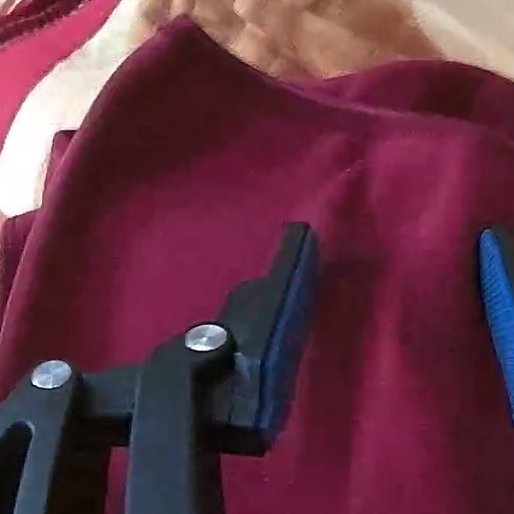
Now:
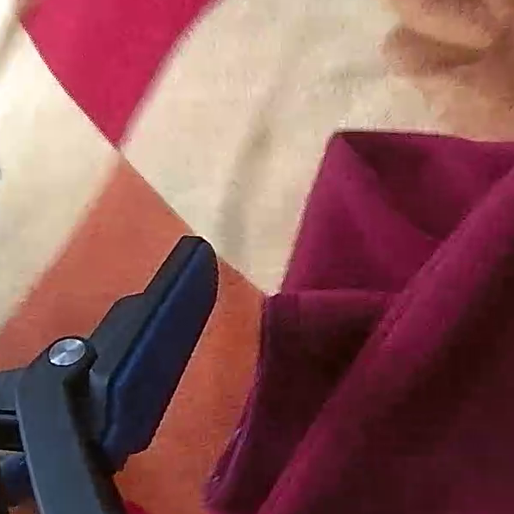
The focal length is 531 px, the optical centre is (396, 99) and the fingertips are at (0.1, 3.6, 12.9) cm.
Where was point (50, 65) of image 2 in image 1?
out of view
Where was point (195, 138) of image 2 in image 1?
[21, 173]
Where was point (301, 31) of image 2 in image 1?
[79, 92]
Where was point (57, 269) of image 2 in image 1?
out of view
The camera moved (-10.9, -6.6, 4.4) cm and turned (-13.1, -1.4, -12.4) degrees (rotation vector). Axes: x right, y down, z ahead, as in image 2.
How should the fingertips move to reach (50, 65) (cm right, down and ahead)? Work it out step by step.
Same point in image 1: out of view, so can't triangulate
Depth by eye: about 20.2 cm
Right of the camera: about -15.6 cm
Down from the camera: about -1.5 cm
From the fingertips = (right, down, depth) - fingertips = (-15.6, -1.5, 20.2) - (0.1, 3.6, 12.9) = (-15.7, -5.1, 7.3) cm
Between the fingers? no
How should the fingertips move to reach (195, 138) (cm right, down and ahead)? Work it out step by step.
Same point in image 1: (21, 173)
Lens distortion: large, but it mostly cancels out here
Corrected for the turn = (21, 173) rotated by (13.1, 1.4, 12.4) degrees = (42, -29)
Parallax in y = -29 - 138 = -167 px
Pixels from centre = -29 - 99 = -128 px
Depth = (focal length * move down - pixels from centre * move ahead) / parallax = (531 * (-6.6) - (-128) * 4.4) / (-167) = (-3504.6 - (-563.2)) / (-167) = -2941.4 / (-167) = 17.6 cm
Right of the camera: about -7.0 cm
Down from the camera: about 1.4 cm
From the fingertips = (right, down, depth) - fingertips = (-7.0, 1.4, 17.6) - (0.1, 3.6, 12.9) = (-7.1, -2.2, 4.7) cm
Between the fingers? no
